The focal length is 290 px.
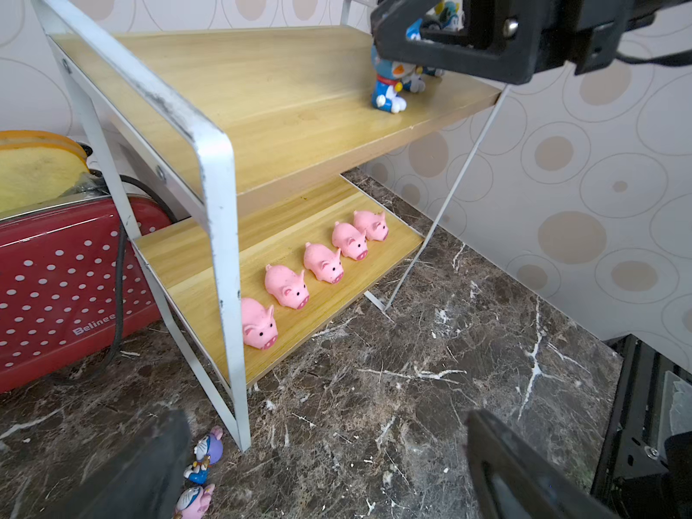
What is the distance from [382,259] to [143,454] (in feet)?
1.00

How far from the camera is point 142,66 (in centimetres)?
10.7

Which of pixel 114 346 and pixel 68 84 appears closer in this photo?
pixel 68 84

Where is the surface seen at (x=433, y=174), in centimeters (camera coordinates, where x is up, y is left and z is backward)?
(19.9, -21.5, -74.5)

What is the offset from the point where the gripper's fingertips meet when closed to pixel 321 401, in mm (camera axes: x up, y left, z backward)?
(-130, 27, -297)

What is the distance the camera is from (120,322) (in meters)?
0.30

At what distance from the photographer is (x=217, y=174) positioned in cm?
9.1

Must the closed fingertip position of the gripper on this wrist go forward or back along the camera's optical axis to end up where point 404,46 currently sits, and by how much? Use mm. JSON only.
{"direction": "forward", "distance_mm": 61}

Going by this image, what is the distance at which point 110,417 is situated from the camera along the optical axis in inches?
12.77

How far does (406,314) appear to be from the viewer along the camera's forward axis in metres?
0.52

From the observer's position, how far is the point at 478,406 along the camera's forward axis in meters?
0.44

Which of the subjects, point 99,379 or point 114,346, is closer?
point 114,346

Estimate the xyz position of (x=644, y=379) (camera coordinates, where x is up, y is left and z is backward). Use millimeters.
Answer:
(-194, -510, -536)

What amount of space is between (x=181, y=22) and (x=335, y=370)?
1.725 feet

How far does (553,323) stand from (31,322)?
781mm

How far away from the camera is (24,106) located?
33.2 cm

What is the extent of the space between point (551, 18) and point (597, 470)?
1.717ft

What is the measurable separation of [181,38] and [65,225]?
19.9cm

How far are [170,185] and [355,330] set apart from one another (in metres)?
0.40

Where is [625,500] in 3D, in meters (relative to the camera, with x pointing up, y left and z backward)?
(-0.283, -0.348, -0.389)

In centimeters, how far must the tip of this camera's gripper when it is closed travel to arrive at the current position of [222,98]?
16.4

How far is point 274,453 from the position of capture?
342mm

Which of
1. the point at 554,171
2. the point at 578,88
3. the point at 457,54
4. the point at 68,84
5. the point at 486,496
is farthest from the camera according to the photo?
the point at 554,171

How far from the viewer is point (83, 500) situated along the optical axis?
2.22 inches

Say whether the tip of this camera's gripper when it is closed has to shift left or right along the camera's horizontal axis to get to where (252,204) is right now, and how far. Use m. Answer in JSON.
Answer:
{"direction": "left", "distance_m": 0.032}

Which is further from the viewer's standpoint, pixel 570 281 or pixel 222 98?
pixel 570 281

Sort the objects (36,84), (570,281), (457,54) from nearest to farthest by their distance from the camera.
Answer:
(457,54) → (36,84) → (570,281)
